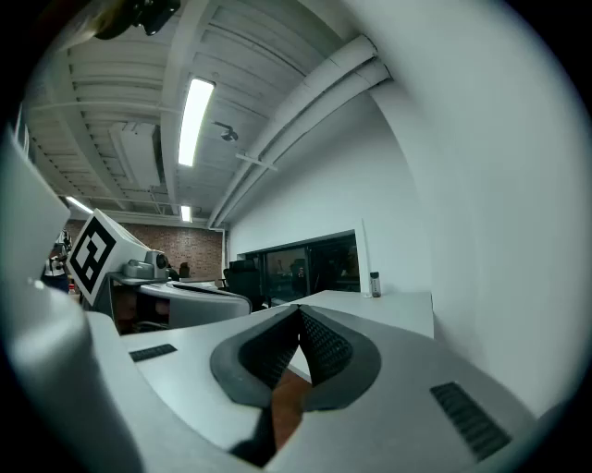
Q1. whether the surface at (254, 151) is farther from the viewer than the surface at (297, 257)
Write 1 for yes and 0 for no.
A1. 0

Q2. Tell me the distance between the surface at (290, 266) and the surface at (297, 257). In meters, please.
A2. about 0.25 meters

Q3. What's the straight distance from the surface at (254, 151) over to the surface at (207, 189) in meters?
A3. about 2.21 meters

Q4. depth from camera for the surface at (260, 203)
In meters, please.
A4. about 2.81 meters

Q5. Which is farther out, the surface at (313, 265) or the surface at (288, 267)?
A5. the surface at (288, 267)

